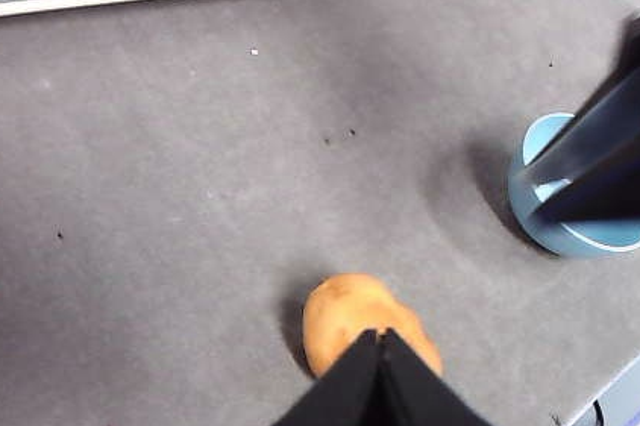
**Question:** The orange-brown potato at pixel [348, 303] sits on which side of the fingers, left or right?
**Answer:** Left

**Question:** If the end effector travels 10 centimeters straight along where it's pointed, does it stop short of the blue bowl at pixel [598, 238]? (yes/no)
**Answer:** Yes

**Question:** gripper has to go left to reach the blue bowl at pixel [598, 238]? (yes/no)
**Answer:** No

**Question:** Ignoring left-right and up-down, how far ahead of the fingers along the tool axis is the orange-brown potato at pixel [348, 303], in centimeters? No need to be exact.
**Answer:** 24 centimeters

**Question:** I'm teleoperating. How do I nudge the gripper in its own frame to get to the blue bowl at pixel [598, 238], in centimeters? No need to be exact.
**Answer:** Right by 16 centimeters / down by 12 centimeters / forward by 35 centimeters

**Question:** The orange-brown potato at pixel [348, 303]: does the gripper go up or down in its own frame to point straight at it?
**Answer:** Down

